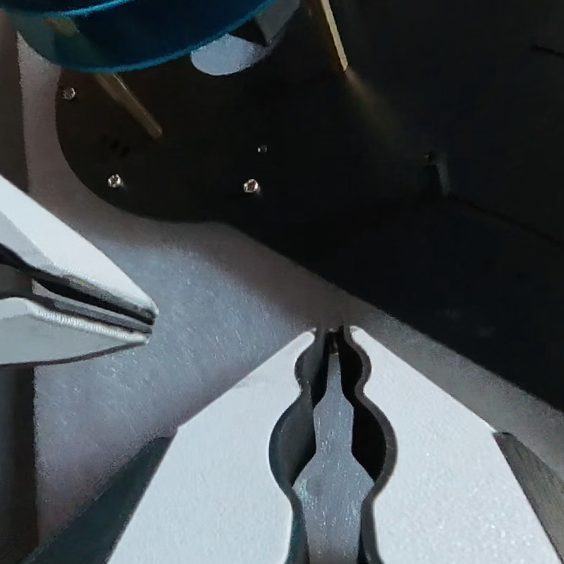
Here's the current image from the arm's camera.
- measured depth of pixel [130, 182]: 20.9 centimeters
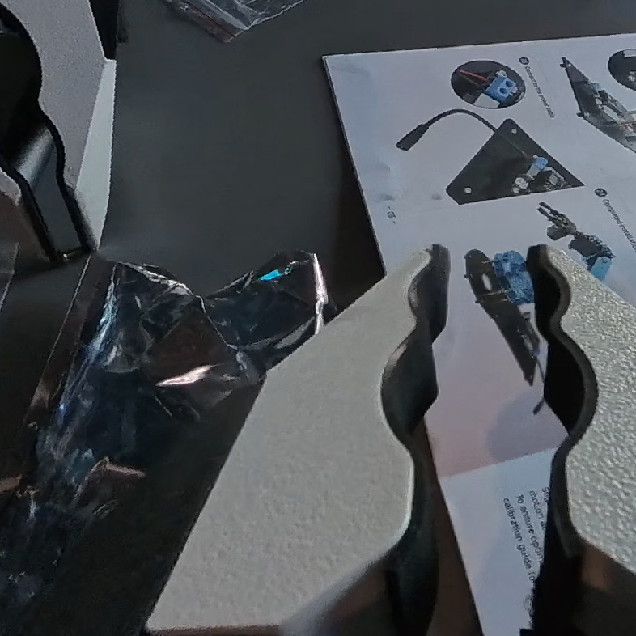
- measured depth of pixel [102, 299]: 23.7 centimeters
